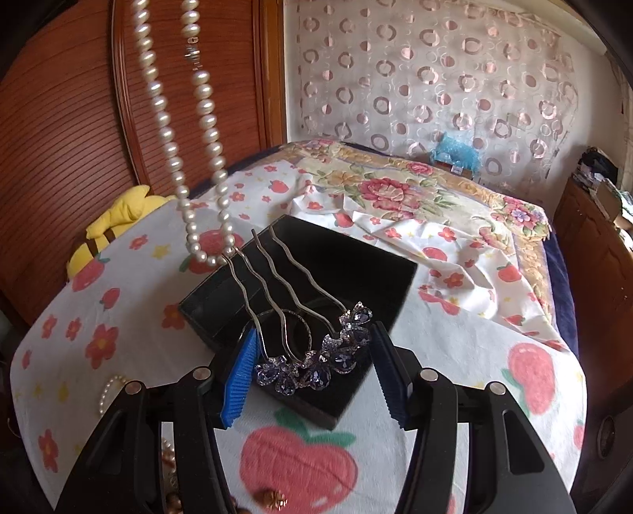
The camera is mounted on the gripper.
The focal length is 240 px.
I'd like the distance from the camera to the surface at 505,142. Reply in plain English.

Close to 118.6 centimetres.

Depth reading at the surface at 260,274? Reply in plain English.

The camera is 21.8 centimetres from the surface at 260,274.

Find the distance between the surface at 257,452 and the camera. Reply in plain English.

It's about 12.8 centimetres away.

